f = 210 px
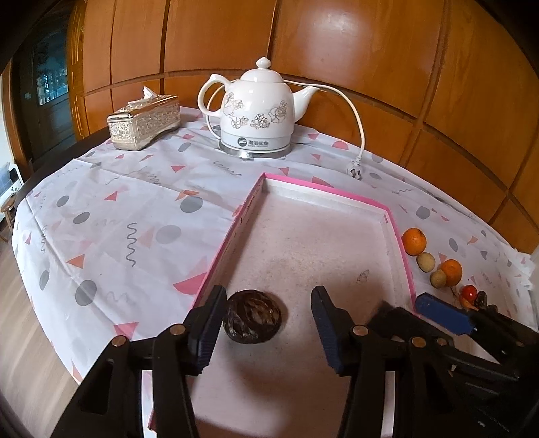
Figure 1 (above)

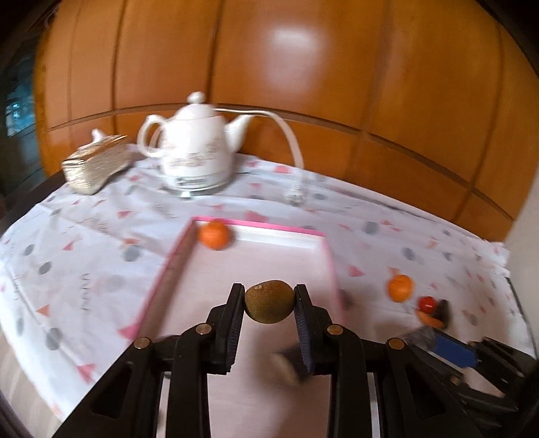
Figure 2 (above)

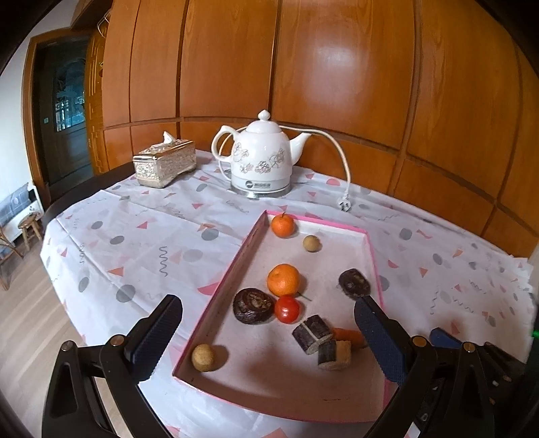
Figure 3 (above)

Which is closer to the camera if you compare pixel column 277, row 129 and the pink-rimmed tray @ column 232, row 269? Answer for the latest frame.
the pink-rimmed tray @ column 232, row 269
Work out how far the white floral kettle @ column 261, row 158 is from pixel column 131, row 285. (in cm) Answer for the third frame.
about 34.3 cm
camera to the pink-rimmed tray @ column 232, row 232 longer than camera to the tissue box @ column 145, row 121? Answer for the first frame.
no
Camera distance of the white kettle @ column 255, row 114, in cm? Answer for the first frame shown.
about 30.9 cm
